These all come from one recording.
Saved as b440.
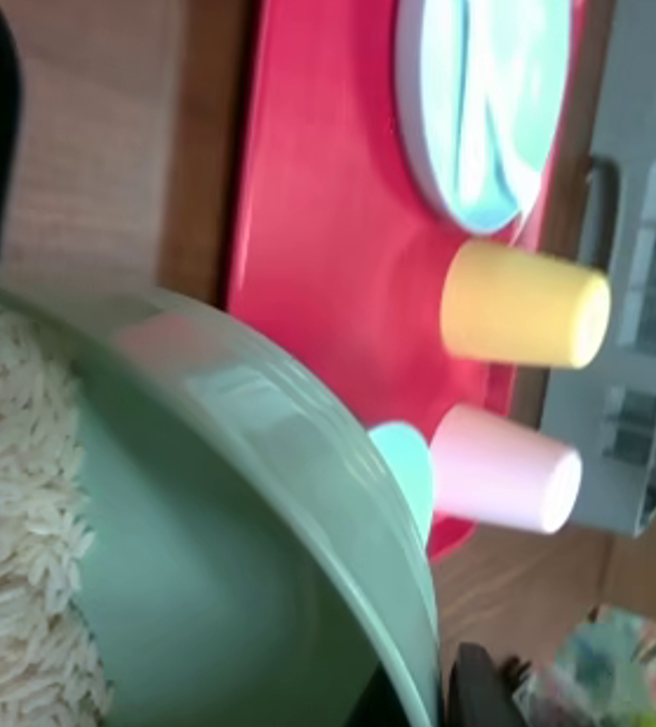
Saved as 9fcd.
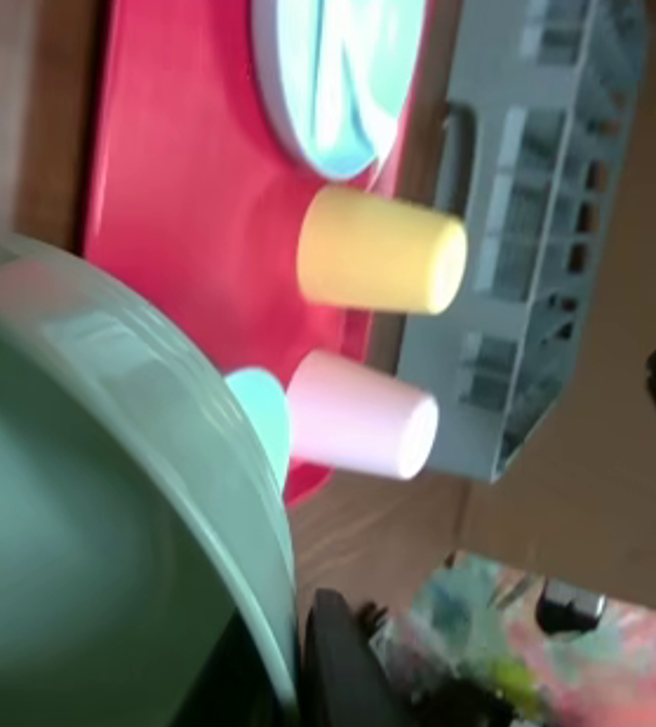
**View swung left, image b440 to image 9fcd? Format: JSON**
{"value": "no"}

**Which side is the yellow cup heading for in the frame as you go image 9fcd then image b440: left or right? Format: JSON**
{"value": "right"}

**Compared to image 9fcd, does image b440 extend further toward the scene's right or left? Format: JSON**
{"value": "left"}

